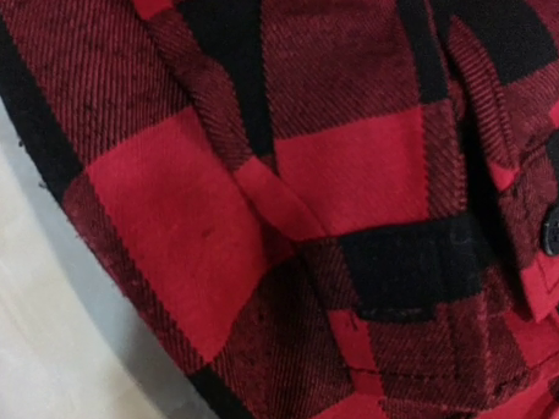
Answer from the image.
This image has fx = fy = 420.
quick q: the spot at pixel (473, 299) under 3 cm from the cam?
Answer:
No.
What's the camera depth reading for the spot at pixel (407, 263)? (Unit: cm)
Answer:
7.7 cm.
What's the range from the camera to the spot at pixel (176, 263)? (Unit: cm)
Answer:
7.3 cm.
Can you measure the spot at pixel (33, 23) to the spot at pixel (100, 210)? (Unit: cm)
Answer:
3.8 cm.
Report the depth value at the spot at pixel (195, 286). (Unit: cm)
Answer:
7.4 cm.
Taking depth into account, what's the distance between the spot at pixel (176, 263) and the spot at pixel (86, 73)? (Unit: cm)
Answer:
3.8 cm.
